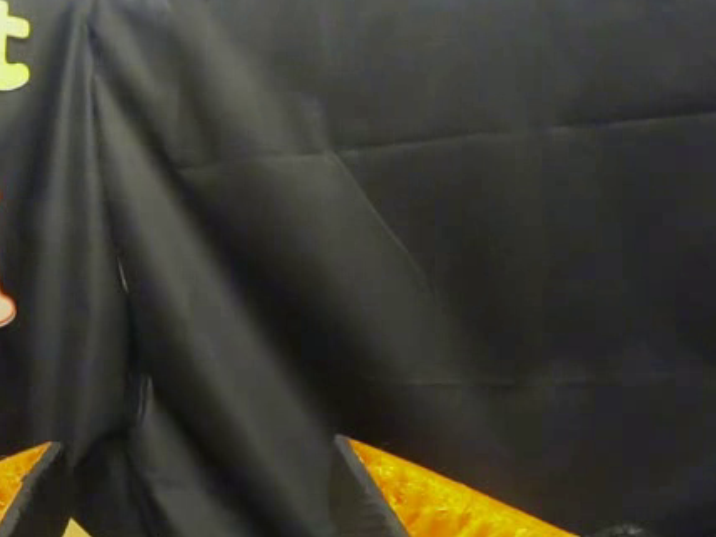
Estimate the camera's range to the point at [17, 15]. A rough figure will do. Use a full sentence.
In camera coordinates, the point at [17, 15] has a depth of 86 cm.

Depth reading at the point at [467, 348]? A rough figure will do. Use a full sentence.
The point at [467, 348] sits 63 cm from the camera.

how far is the point at [467, 348] from the point at [17, 15] in real life
A rough figure will do. Use a full sentence.
The point at [17, 15] and the point at [467, 348] are 114 cm apart.

Say how far the point at [343, 223] is from the point at [209, 97]. A rough figure will do. Use a full sentence.
The distance of the point at [343, 223] from the point at [209, 97] is about 35 cm.

Compare the depth of the point at [618, 442] and the point at [343, 223]. Which is farther? Use a full sentence.
Comparing the point at [343, 223] and the point at [618, 442], the more distant object is the point at [343, 223].

Please report the distance between the lens and the point at [171, 96]. A rough figure will do. Use a full sentence.
Relative to the camera, the point at [171, 96] sits at a depth of 88 cm.

